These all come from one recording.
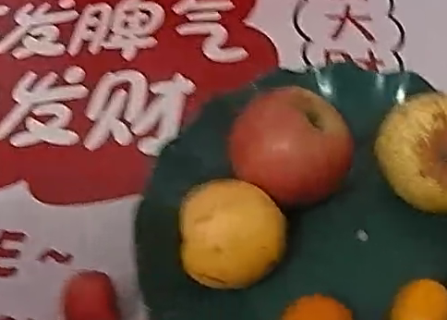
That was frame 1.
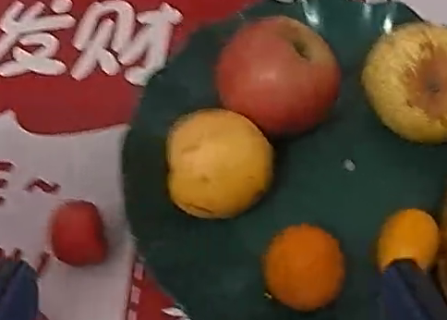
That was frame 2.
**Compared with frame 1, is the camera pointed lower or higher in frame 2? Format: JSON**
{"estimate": "lower"}

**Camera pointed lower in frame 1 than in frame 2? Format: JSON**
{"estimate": "no"}

